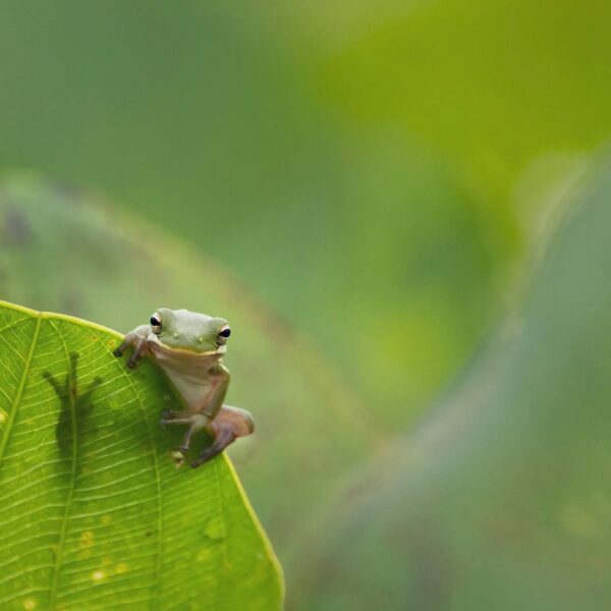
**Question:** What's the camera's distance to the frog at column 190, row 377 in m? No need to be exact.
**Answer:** about 0.21 m

